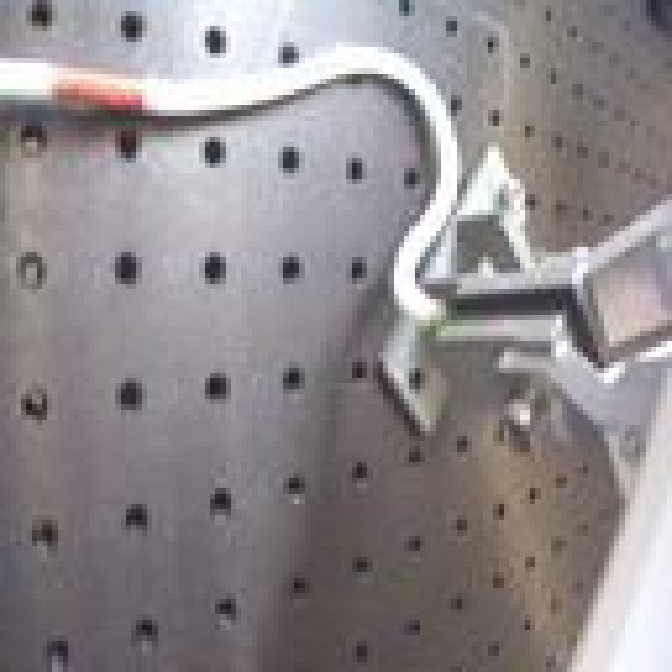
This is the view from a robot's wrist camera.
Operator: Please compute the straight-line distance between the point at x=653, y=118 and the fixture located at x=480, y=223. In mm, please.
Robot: 227 millimetres
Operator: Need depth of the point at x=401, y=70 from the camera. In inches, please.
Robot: 7.1 inches
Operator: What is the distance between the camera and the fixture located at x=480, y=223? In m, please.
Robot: 0.188 metres
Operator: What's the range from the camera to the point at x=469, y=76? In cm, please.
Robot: 20.6 centimetres
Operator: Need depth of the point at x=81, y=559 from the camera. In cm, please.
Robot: 12.6 centimetres
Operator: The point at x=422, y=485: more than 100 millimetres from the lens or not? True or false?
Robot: true
